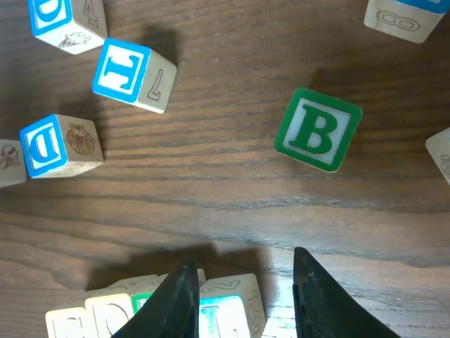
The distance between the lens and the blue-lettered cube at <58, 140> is seventeen centimetres.
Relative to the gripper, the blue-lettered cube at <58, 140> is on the left.
